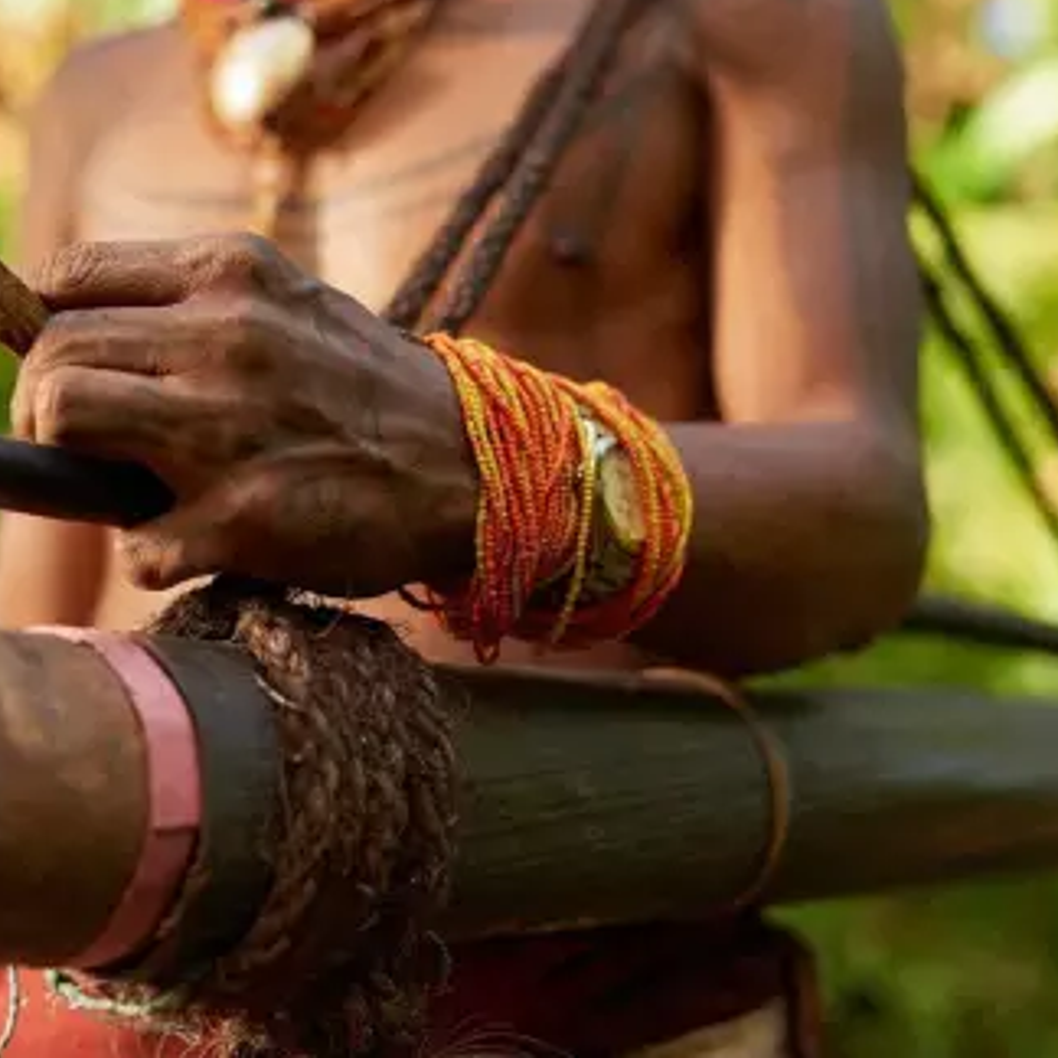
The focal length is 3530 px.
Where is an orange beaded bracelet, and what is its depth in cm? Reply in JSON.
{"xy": [563, 507], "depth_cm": 102.8}
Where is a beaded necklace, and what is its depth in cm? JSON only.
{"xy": [341, 8], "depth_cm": 130.0}
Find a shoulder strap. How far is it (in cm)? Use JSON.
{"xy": [543, 132], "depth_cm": 121.9}
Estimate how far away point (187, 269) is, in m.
0.995
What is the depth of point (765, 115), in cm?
124.3
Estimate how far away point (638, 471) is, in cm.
105.2
